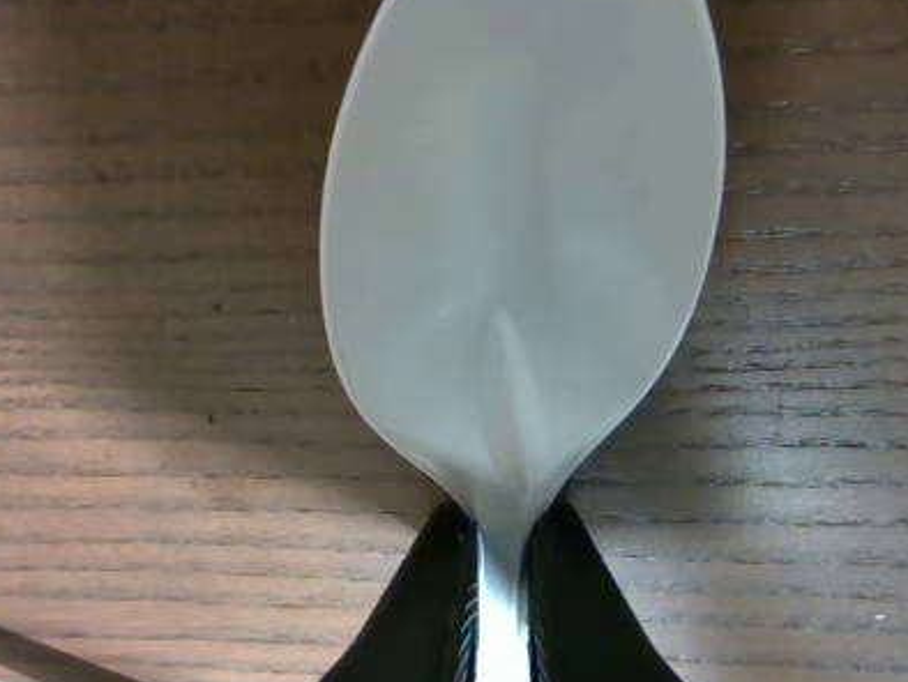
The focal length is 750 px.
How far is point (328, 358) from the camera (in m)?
0.089
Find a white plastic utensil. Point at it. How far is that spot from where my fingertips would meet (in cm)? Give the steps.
Where the fingertips would meet: at (485, 542), depth ≈ 9.5 cm
White plastic utensil: at (526, 173), depth ≈ 7.8 cm
Ahead = object depth - fingertip depth = 7.8 - 9.5 = -1.7 cm
Right of the fingertips ≈ 0.4 cm
Down from the fingertips ≈ -4.4 cm
Total distance = √(ahead² + right² + down²) = √((-1.7)² + 0.4² + (-4.4)²) = 4.7 cm
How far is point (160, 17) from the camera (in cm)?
7.4
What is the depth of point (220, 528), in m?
0.102
